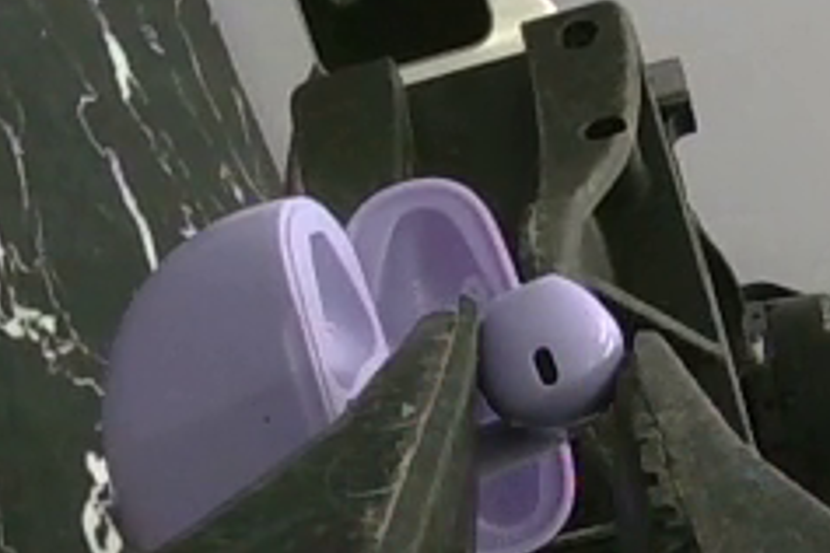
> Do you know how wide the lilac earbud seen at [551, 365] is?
1.4 centimeters
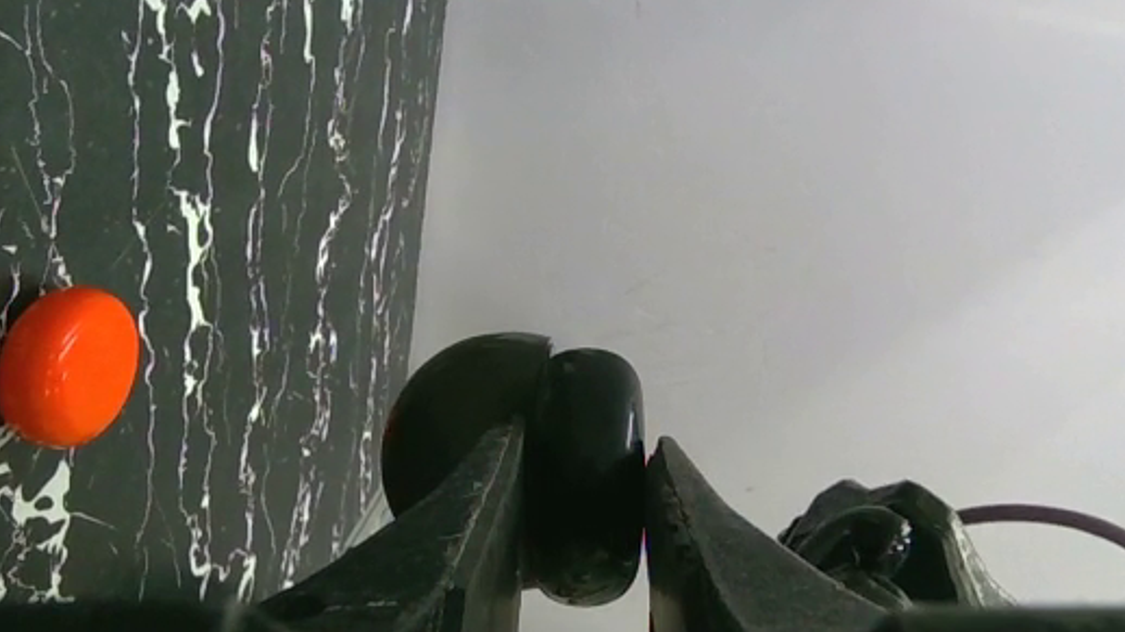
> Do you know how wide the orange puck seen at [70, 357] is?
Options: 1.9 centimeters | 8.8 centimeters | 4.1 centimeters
4.1 centimeters
